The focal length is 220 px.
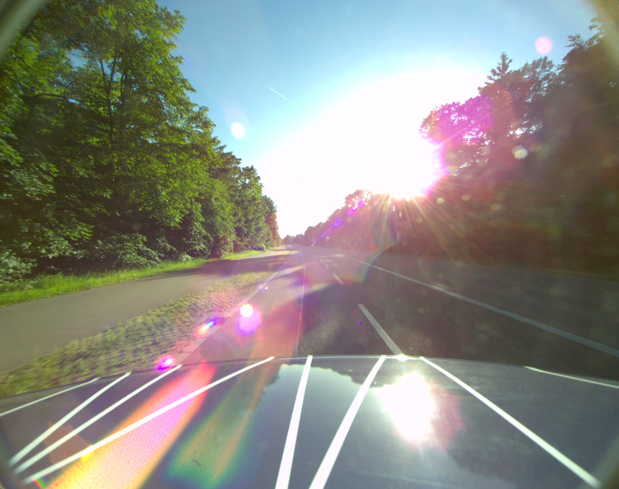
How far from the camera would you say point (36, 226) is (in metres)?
7.71

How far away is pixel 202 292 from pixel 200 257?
603 inches

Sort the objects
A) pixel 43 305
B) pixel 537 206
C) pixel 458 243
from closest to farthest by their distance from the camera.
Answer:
pixel 43 305 < pixel 537 206 < pixel 458 243

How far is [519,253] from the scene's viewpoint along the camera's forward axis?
15222 mm

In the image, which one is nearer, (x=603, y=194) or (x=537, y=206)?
(x=603, y=194)

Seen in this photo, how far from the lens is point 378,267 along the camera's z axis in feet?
48.2

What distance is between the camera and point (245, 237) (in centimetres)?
3423

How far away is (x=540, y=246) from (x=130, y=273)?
2396 cm

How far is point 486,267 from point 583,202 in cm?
541

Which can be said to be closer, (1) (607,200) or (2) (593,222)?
(1) (607,200)

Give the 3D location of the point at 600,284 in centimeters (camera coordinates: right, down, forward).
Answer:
(1062, 138, 797)

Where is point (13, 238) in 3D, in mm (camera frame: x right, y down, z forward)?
(-9639, -278, 7058)

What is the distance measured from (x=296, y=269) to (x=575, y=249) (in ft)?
54.3

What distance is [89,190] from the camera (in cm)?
869

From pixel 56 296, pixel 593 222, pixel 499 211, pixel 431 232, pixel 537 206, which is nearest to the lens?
pixel 56 296

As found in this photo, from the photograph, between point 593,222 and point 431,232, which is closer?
point 593,222

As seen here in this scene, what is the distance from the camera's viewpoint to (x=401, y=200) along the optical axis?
3642 centimetres

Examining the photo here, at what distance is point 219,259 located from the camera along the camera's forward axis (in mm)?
20975

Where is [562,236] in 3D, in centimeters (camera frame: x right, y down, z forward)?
(1409, -55, 1216)

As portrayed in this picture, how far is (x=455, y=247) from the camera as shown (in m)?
22.8

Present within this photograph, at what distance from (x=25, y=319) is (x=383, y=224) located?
42519 mm

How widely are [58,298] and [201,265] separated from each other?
9420 mm

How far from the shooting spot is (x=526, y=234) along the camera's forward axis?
15182mm
